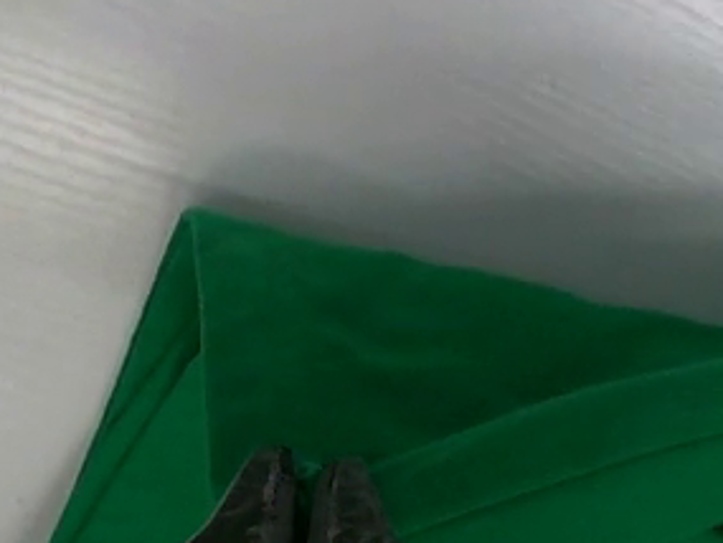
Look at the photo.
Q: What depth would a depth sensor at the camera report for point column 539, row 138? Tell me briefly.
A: 0.227 m from the camera.
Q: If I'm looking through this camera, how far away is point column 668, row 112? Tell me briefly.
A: 0.227 m.
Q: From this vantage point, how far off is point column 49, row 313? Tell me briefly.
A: Around 0.237 m.
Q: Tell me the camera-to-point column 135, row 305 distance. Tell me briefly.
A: It's roughly 0.237 m from the lens.
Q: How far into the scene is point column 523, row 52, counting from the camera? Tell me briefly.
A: Its depth is about 0.219 m.
